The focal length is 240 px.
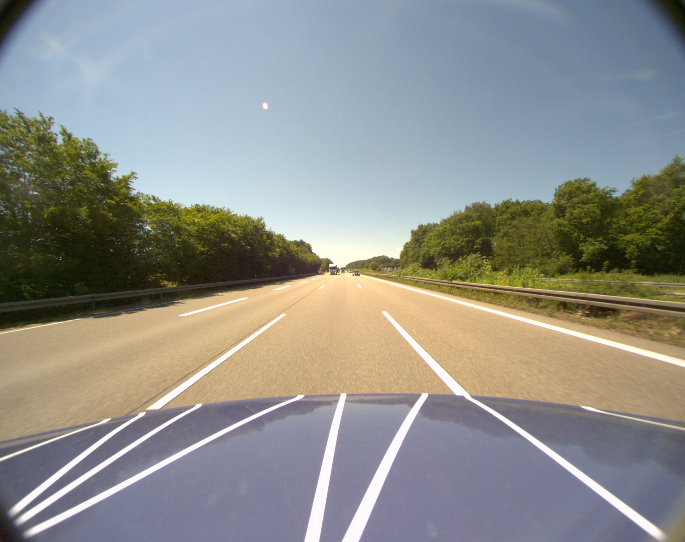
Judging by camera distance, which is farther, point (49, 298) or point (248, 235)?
point (248, 235)

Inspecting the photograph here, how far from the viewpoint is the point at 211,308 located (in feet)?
37.3

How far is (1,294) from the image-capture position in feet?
27.5

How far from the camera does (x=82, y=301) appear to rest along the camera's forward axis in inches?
405

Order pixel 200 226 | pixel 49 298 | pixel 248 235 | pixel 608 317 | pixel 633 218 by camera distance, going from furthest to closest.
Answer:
pixel 633 218 → pixel 248 235 → pixel 200 226 → pixel 49 298 → pixel 608 317

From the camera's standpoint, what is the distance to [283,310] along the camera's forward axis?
10.2 metres

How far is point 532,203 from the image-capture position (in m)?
58.7

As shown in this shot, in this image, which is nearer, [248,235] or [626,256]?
[248,235]

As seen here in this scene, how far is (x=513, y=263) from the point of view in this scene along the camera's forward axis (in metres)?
44.1

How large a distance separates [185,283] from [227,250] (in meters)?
6.05

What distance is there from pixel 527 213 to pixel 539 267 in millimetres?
17710

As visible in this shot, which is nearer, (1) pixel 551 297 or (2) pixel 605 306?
(2) pixel 605 306

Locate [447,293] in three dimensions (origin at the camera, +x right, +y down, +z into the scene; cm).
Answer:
(620, 119, 1441)

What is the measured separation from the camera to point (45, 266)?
10174mm

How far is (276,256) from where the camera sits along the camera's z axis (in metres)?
41.1

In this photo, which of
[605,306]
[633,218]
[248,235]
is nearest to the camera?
[605,306]

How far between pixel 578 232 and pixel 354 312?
47.0m

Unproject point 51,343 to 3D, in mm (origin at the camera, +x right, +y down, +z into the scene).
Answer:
(-7449, 1783, 6137)

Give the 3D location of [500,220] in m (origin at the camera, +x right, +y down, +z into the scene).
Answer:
(34.49, -11.62, 52.96)

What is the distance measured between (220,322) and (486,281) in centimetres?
1170

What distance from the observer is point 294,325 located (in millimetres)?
7455

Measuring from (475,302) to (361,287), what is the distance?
11.0 meters

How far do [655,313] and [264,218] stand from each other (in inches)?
1588
